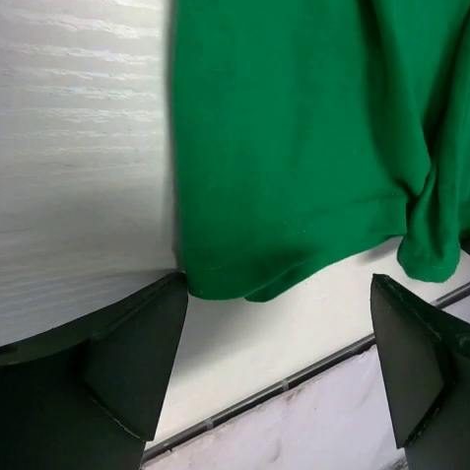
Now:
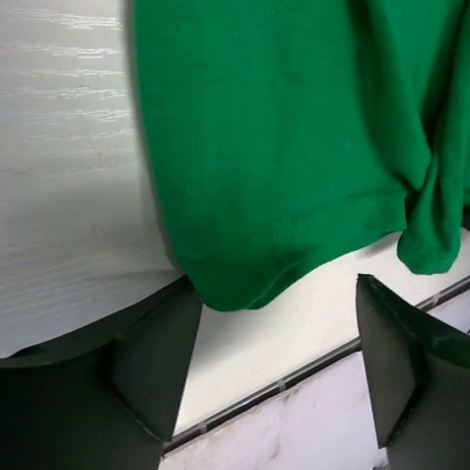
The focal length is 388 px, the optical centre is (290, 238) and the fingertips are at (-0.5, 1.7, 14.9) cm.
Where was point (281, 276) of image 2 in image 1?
[291, 273]
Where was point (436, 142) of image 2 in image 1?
[435, 150]
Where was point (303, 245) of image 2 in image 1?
[311, 245]
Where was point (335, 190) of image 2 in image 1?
[342, 194]
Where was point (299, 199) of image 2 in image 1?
[309, 201]
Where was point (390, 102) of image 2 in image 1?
[394, 113]
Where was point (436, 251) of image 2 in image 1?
[432, 257]
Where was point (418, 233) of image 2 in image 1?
[415, 237]
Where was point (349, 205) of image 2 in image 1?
[354, 209]
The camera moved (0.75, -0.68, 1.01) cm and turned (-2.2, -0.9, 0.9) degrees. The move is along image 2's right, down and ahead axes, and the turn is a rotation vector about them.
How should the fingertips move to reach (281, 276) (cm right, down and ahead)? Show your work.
Match in image 1: (291, 273)
Lens distortion: small
Without the rotation = (291, 273) rotated by (2.2, 0.9, -0.9) degrees = (298, 258)
Parallax in y = 258 - 276 = -18 px
Pixels from centre = 258 - 238 = 20 px
Depth = (focal length × move down - pixels from centre × move ahead) / parallax = (388 × (-0.68) - 20 × 1.01) / (-18) = (-263.84 - 20.2) / (-18) = -284.04 / (-18) = 15.8 cm
Right of the camera = (x - centre x) × depth / focal length = (281 - 290) × 15.8 / 388 = -0.4 cm
Down from the camera = (y - centre y) × depth / focal length = (276 - 238) × 15.8 / 388 = 1.5 cm
Offset = (right, down, depth) - fingertips = (-0.4, 1.5, 15.8) - (-0.5, 1.7, 14.9) = (0.1, -0.2, 0.9) cm
Between the fingers? maybe
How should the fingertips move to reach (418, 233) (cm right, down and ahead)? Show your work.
Match in image 1: (415, 237)
Lens distortion: small
Without the rotation = (415, 237) rotated by (2.2, 0.9, -0.9) degrees = (422, 220)
Parallax in y = 220 - 233 = -13 px
Pixels from centre = 220 - 238 = -18 px
Depth = (focal length × move down - pixels from centre × move ahead) / parallax = (388 × (-0.68) - (-18) × 1.01) / (-13) = (-263.84 - (-18.18)) / (-13) = -245.66 / (-13) = 18.9 cm
Right of the camera = (x - centre x) × depth / focal length = (418 - 290) × 18.9 / 388 = 6.2 cm
Down from the camera = (y - centre y) × depth / focal length = (233 - 238) × 18.9 / 388 = -0.2 cm
Offset = (right, down, depth) - fingertips = (6.2, -0.2, 18.9) - (-0.5, 1.7, 14.9) = (6.7, -1.9, 4.0) cm
Between the fingers? no
